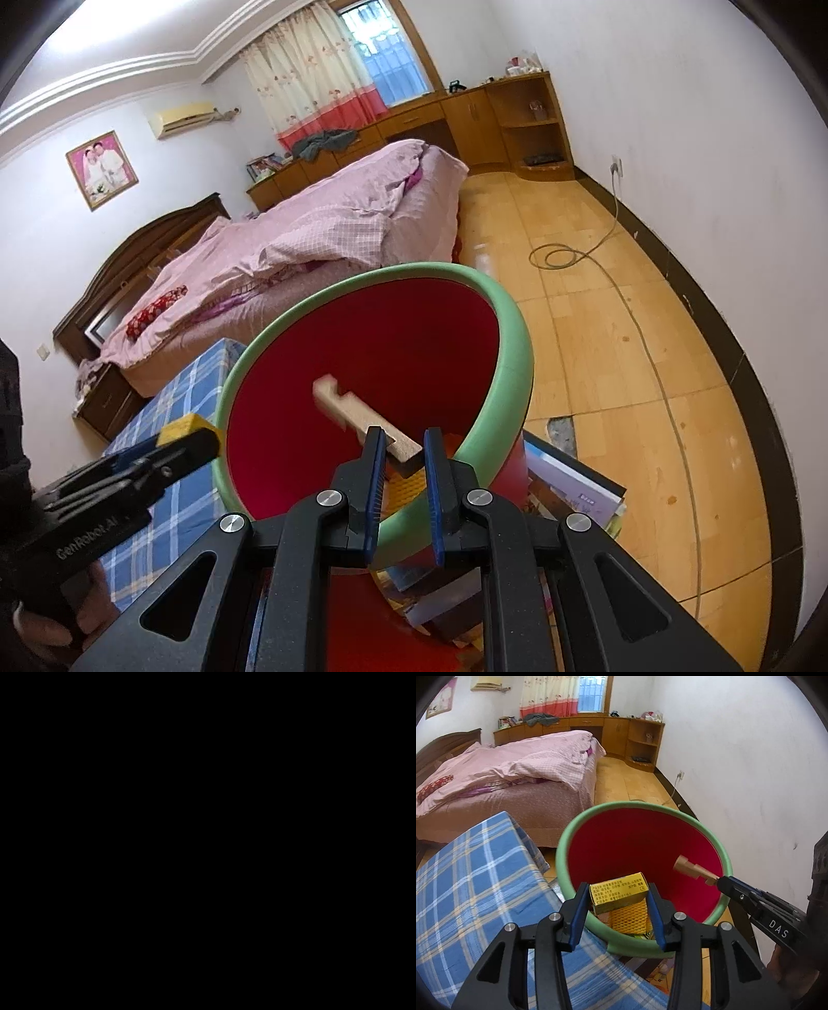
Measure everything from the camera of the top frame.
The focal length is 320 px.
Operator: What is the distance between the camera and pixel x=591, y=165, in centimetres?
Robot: It's roughly 134.5 cm from the lens.
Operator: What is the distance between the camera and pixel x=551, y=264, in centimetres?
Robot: It's roughly 118.6 cm from the lens.
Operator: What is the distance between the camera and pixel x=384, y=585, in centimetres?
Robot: It's roughly 31.4 cm from the lens.
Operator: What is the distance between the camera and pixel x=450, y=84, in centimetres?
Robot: It's roughly 223.4 cm from the lens.
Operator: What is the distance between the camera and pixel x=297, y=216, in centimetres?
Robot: It's roughly 122.9 cm from the lens.
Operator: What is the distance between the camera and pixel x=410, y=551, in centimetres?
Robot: It's roughly 12.0 cm from the lens.
